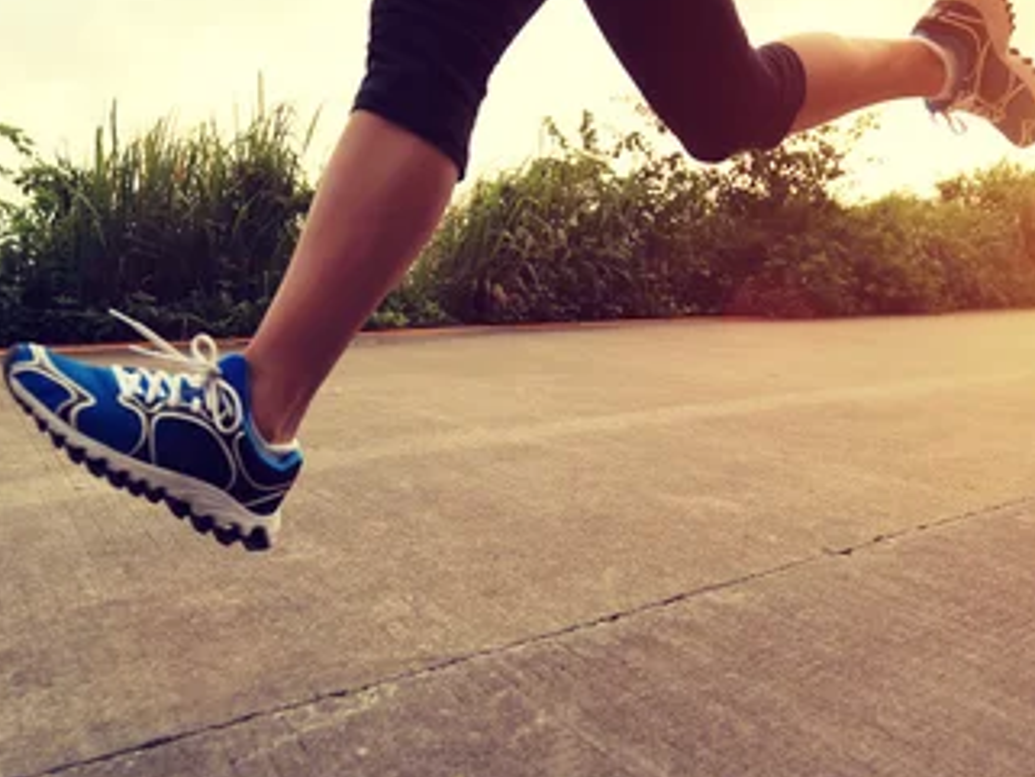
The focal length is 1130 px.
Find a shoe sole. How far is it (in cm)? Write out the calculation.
Location: (153, 481)
Opposite edges: (4, 382), (272, 543)
Size in the image = √((272 - 4)² + (543 - 382)²) = 313 px
Physical size ≈ 26.2 cm
Distance from the camera = focal length · physical size / size in the image = 1130 · 26.2 / 313 = 94.6 cm
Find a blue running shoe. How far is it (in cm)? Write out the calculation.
Location: (166, 430)
Opposite edges: (11, 353), (285, 494)
Size in the image = √((285 - 11)² + (494 - 353)²) = 308 px
Physical size ≈ 25.3 cm
Distance from the camera = focal length · physical size / size in the image = 1130 · 25.3 / 308 = 92.8 cm
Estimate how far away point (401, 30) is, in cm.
83.2
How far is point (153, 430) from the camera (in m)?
0.917
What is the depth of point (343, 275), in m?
0.871
